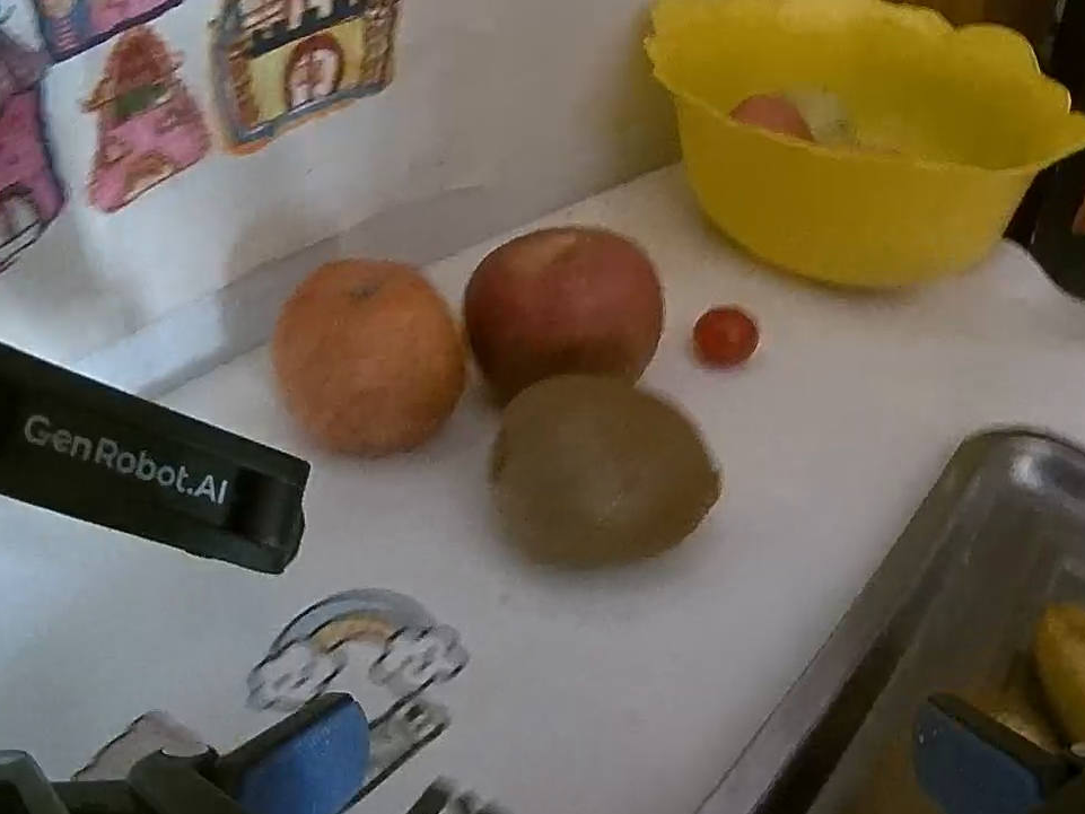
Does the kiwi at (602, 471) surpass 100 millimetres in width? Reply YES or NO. NO.
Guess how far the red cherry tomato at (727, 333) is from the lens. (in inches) The camera is 12.6 inches from the red cherry tomato at (727, 333).
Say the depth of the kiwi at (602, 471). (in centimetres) It's about 22.8 centimetres away.
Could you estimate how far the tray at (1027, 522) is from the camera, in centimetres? Maybe 28.7 centimetres.
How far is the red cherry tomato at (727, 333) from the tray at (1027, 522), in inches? I get 5.3 inches.
